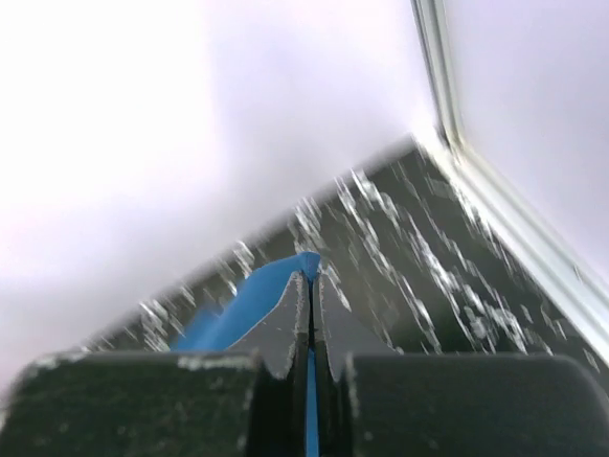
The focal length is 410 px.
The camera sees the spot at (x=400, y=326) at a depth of 59.1 centimetres.
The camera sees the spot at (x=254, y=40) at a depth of 49.8 centimetres.
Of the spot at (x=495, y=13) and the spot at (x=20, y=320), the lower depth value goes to the spot at (x=495, y=13).
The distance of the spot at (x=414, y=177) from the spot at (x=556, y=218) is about 23.1 centimetres.
